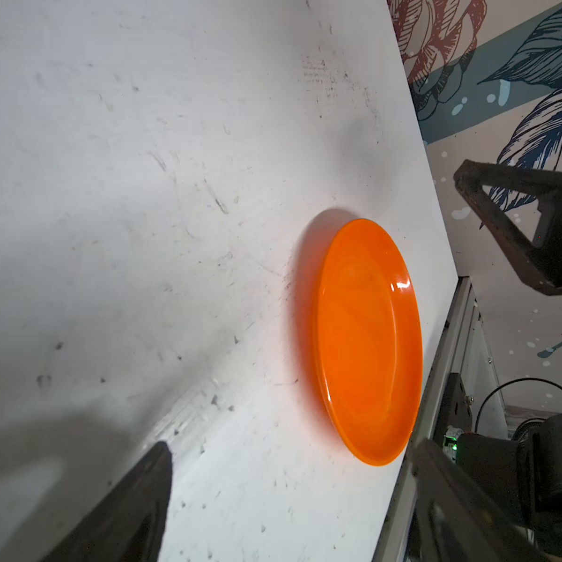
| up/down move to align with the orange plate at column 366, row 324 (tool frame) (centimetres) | down: 4.8 |
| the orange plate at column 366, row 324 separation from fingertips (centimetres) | 15.0 |
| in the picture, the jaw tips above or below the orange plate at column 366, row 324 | below |
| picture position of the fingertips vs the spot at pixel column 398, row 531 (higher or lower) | higher |
